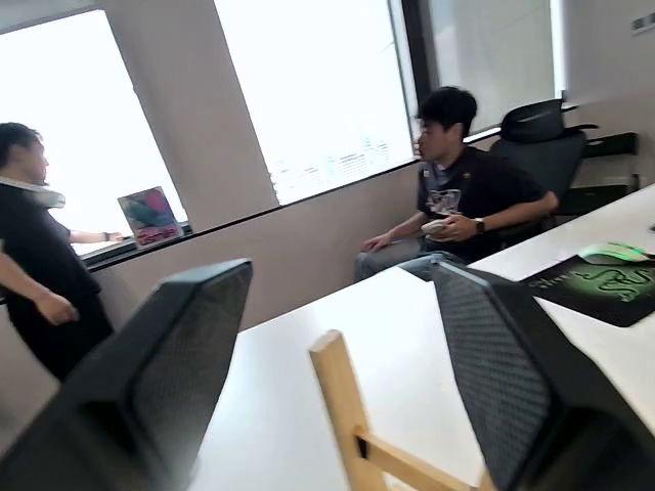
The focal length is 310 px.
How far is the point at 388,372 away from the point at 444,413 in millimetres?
134

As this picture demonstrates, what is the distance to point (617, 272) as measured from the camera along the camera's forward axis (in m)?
0.669

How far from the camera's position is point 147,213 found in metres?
1.699

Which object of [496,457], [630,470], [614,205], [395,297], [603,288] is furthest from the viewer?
[614,205]

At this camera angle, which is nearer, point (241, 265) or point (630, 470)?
point (630, 470)

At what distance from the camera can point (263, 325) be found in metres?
0.911

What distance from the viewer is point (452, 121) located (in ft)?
3.700

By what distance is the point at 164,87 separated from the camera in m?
1.570

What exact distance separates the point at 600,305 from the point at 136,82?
2.006m

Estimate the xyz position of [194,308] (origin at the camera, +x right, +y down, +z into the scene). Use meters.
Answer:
(-0.031, 0.011, 0.070)

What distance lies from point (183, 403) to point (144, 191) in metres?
1.930

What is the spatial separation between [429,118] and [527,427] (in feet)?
4.109

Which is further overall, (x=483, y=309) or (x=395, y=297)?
(x=395, y=297)

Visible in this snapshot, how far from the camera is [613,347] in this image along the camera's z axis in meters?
0.492

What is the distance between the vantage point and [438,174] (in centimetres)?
127.4

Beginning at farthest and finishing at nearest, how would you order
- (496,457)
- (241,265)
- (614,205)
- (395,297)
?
(614,205)
(395,297)
(241,265)
(496,457)

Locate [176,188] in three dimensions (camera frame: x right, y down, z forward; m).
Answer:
(-0.853, -0.383, 1.687)

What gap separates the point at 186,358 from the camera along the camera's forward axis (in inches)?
2.67

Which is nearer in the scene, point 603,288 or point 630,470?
point 630,470

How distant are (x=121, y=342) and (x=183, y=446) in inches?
1.08

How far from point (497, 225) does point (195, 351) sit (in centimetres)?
120.8

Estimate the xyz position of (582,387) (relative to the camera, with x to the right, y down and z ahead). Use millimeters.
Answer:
(40, 21, 50)

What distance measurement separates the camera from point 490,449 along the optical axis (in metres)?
0.069
